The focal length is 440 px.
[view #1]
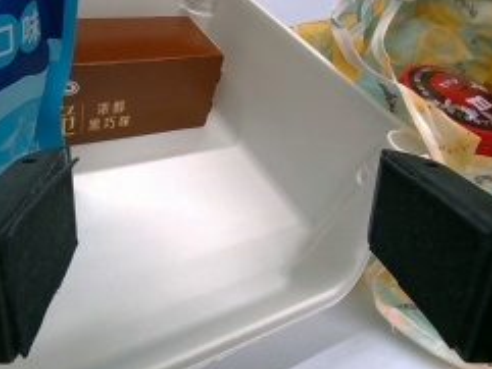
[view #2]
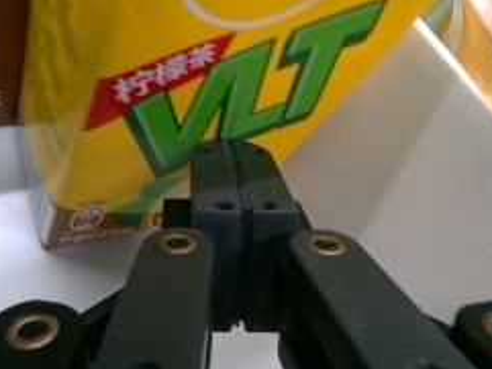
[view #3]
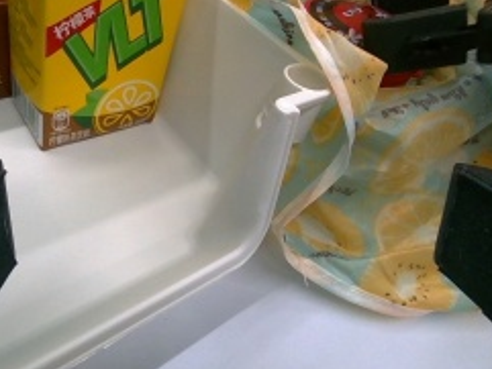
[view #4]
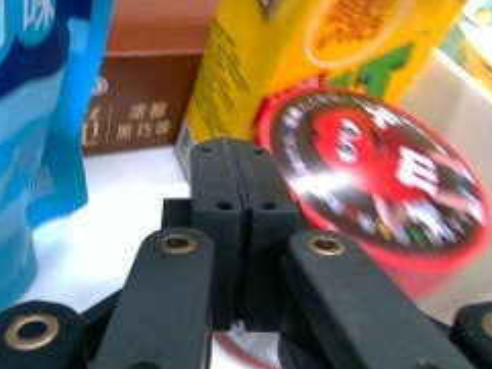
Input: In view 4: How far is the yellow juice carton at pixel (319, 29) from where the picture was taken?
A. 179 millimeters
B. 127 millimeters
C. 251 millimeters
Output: B
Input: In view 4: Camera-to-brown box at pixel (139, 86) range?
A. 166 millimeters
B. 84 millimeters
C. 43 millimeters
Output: A
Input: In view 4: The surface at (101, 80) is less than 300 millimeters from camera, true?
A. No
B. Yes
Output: B
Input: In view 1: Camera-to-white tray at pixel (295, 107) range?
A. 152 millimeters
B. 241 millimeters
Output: B
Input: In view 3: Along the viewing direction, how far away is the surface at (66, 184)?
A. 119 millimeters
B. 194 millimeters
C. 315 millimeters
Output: B
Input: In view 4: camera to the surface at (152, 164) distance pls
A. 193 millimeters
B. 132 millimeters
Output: A
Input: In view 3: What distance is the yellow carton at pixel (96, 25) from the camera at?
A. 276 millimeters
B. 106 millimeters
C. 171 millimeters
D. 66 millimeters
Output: C
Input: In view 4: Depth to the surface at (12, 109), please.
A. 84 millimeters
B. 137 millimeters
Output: A
